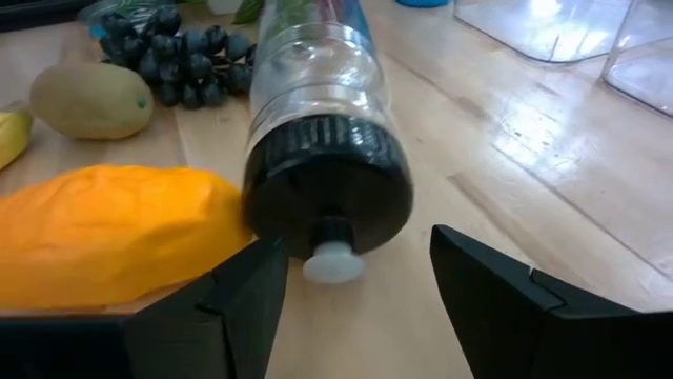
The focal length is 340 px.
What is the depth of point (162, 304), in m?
0.060
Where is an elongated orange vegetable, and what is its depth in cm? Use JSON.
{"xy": [116, 232], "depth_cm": 11.5}
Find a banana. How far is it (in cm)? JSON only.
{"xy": [17, 124], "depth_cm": 21.1}
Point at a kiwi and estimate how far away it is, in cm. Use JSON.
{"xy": [92, 101], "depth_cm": 20.1}
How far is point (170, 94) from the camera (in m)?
0.245
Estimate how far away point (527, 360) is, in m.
0.063
